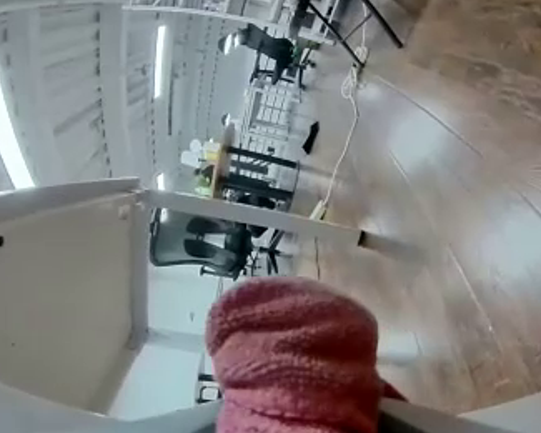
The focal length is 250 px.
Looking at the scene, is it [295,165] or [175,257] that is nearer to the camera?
[175,257]

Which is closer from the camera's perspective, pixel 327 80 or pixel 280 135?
pixel 327 80

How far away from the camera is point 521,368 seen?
193 mm

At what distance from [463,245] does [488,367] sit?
8.59 inches

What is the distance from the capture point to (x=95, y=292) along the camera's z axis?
23.67 inches

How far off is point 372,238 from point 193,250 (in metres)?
1.455

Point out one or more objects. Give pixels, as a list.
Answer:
- bunched red cloth (292, 390)

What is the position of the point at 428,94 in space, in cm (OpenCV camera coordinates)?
(41.2, -35.4, 59.5)

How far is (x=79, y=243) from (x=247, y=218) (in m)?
0.447

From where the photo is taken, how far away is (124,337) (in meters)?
0.746

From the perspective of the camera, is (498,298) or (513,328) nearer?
(513,328)

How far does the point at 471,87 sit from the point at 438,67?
0.603 ft

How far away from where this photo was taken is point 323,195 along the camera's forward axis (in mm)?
1381

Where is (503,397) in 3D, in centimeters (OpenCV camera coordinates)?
(32.3, 23.9, 20.0)

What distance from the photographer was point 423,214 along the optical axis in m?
0.516

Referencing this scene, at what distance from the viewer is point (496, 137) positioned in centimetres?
34.9

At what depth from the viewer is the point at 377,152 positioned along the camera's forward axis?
839mm

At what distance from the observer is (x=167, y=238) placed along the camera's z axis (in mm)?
1793
